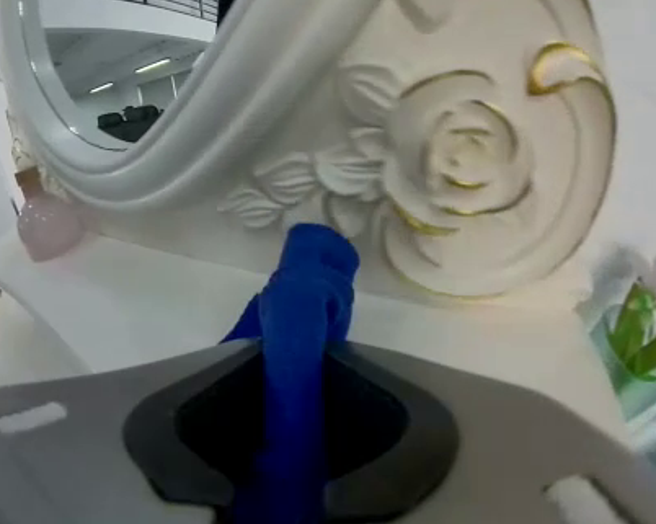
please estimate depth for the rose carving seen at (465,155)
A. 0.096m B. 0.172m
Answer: A
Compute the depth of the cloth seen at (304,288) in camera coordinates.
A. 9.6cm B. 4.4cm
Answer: A
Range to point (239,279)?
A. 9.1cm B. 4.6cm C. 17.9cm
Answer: C
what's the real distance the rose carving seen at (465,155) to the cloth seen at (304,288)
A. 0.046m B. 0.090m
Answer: B
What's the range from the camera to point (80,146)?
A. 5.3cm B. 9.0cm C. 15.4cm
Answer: C
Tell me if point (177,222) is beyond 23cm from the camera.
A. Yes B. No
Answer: B
